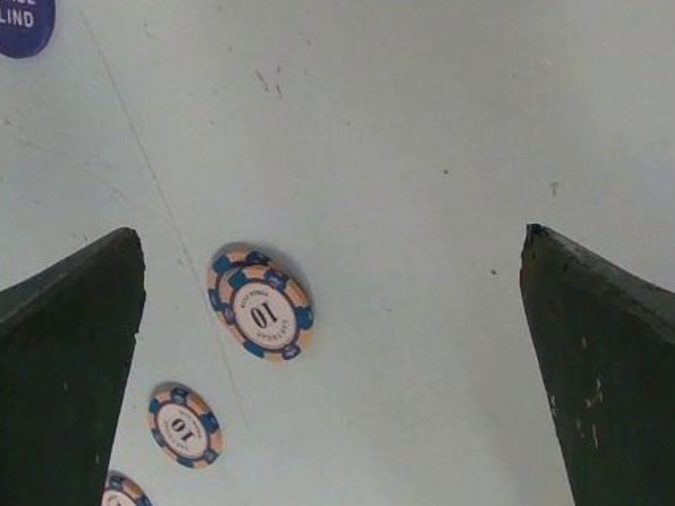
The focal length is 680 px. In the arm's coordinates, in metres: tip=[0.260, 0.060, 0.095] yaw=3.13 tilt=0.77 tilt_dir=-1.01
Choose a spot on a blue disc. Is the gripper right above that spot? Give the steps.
Blue disc: at (13, 2)
Where the gripper would land: (451, 156)
Gap right in the image ≈ -0.190 m
Gap up in the image ≈ 0.045 m
Image right, in the arm's axes = (cos(yaw), sin(yaw)) = (cos(3.13), sin(3.13)) = (-1.000, 0.012)
Image up, in the arm's axes = (-sin(yaw), cos(yaw)) = (-0.012, -1.000)
Move = gap right × image right + gap up × image up = -0.190 × (-1.000, 0.012) + 0.045 × (-0.012, -1.000) = (0.189, -0.047) m
New position = tip + move = (0.260, 0.060) + (0.189, -0.047) = (0.449, 0.013) m
Distance to move = √(0.189² + (-0.047)²) = 0.195 m
Lined up (within 0.02 m)? 0.195 ≥ 0.02, so no
